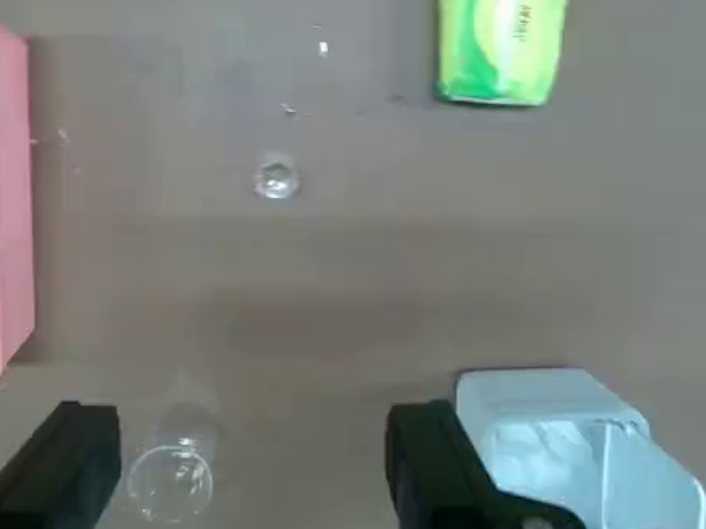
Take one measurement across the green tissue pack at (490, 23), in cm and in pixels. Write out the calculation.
True size ≈ 10.9 cm
Opposite edges: (440, 21), (562, 27)
Size in the image = √((562 - 440)² + (27 - 21)²) = 122 px
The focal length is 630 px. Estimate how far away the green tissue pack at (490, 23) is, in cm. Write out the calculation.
Distance from the camera = focal length · true size / size in the image = 630 · 10.9 / 122 = 56.3 cm
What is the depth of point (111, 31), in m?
0.606
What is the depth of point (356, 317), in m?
0.654
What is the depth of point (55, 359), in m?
0.659
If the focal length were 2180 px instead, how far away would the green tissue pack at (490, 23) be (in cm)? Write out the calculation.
Distance from the camera = focal length · true size / size in the image = 2180 · 10.9 / 122 = 194.8 cm
